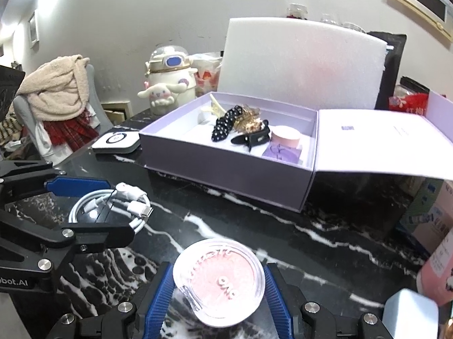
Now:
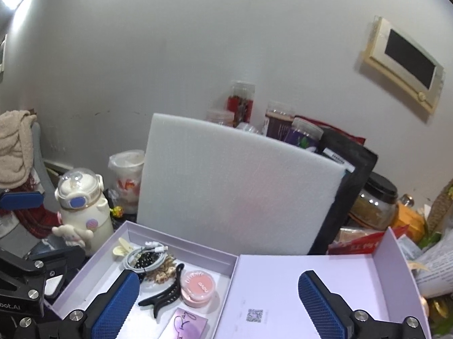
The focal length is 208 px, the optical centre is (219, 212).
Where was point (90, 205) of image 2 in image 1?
[183, 69]
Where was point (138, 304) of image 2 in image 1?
[231, 141]
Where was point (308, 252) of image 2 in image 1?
[374, 107]
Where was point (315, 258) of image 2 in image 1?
[381, 111]
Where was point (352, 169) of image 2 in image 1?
[391, 48]
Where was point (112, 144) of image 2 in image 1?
hidden
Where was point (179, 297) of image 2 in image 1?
[269, 140]
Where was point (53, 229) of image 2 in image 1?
[139, 93]
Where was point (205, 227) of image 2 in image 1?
[284, 93]
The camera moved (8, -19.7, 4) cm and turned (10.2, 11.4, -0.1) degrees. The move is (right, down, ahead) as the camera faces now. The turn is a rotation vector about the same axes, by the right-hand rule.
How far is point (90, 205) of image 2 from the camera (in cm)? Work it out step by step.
Match in image 1: (183, 69)
Lens distortion: too large to triangulate
Depth by eye ≈ 29.5 cm
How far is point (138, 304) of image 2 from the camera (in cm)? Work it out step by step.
Match in image 1: (231, 141)
Lens distortion: too large to triangulate
Depth by eye ≈ 28.1 cm
